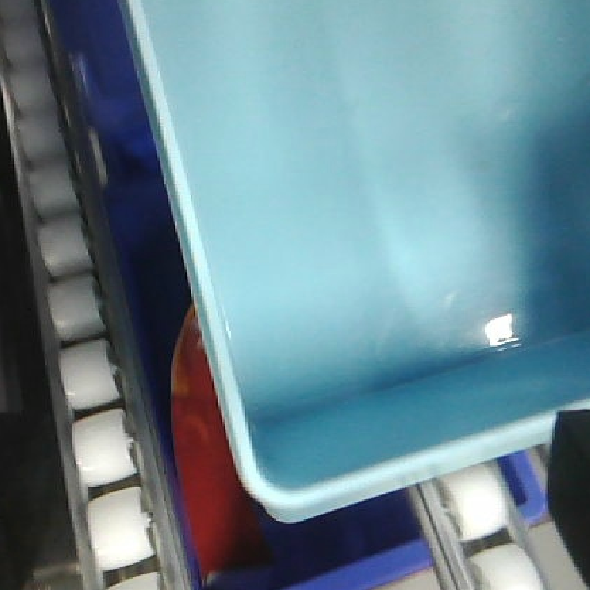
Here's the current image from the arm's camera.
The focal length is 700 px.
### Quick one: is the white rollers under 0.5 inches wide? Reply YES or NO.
NO

